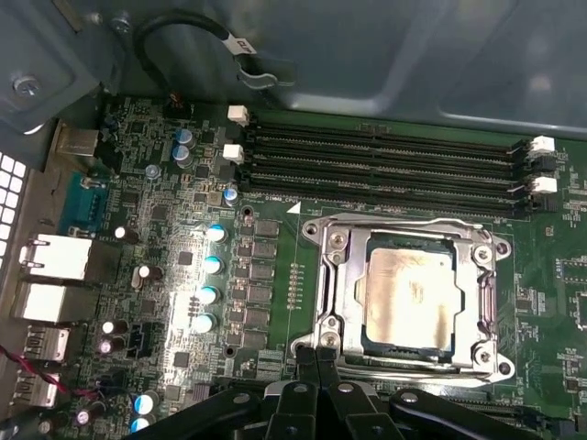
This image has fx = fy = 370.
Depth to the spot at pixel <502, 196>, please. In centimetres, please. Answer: Roughly 18.0 cm
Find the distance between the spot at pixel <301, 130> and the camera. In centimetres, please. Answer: Roughly 18.5 cm
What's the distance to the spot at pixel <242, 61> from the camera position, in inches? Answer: Roughly 6.3 in
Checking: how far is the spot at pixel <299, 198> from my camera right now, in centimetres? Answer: Roughly 18.1 cm
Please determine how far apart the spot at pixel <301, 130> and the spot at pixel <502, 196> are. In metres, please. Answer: Roughly 0.106 m
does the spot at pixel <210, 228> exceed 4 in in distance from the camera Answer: Yep
